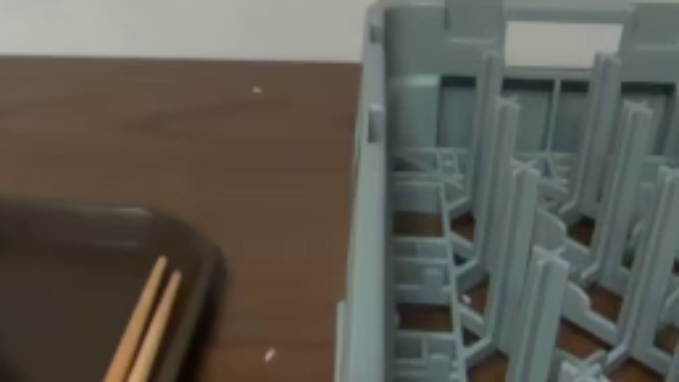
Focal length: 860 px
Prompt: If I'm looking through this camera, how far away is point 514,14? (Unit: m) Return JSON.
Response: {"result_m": 0.421}

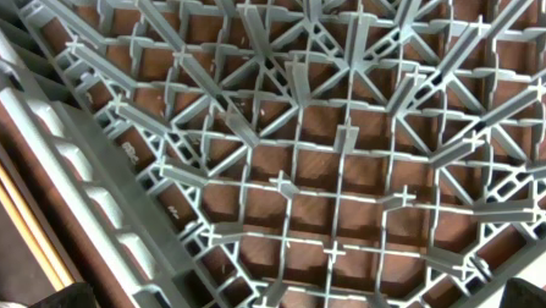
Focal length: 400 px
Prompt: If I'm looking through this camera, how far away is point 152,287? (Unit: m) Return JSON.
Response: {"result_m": 0.244}

